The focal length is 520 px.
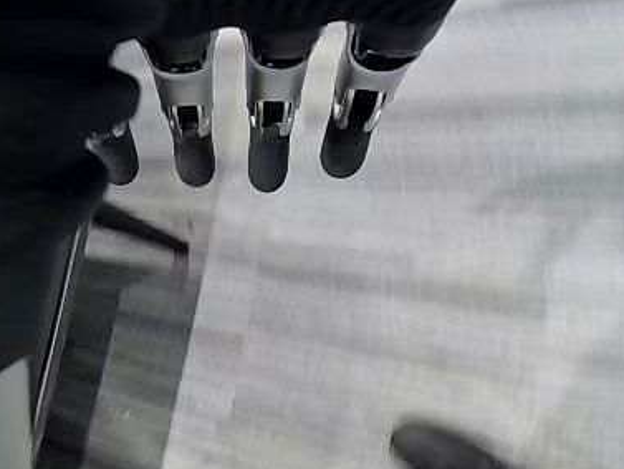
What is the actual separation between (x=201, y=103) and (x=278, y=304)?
0.591m

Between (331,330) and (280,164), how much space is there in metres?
0.534

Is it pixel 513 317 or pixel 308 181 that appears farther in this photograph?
pixel 308 181

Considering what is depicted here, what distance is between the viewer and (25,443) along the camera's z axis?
67mm

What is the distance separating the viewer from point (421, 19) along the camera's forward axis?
0.105m

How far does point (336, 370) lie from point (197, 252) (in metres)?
0.286

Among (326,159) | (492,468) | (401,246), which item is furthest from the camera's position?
(401,246)

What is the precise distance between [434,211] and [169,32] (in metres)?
0.637

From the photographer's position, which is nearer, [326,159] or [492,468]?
[326,159]

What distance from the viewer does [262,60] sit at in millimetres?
150

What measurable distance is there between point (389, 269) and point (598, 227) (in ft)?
0.732

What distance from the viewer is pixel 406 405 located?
648mm

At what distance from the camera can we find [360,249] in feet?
2.354

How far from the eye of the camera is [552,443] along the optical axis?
1.952ft

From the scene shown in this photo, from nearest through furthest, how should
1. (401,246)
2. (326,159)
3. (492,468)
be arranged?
(326,159) < (492,468) < (401,246)

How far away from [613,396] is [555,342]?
7.5 cm

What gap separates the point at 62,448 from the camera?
0.802 metres

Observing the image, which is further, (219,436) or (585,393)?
(219,436)

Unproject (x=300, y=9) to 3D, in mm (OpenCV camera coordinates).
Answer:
(-2, -36, 90)

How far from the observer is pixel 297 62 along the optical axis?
14.9 cm

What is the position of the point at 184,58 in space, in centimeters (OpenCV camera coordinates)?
(-3.3, -4.4, 13.5)

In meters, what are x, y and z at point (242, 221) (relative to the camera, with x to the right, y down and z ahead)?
(-0.105, -0.020, 0.790)

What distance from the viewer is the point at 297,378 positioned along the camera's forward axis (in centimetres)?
69.8
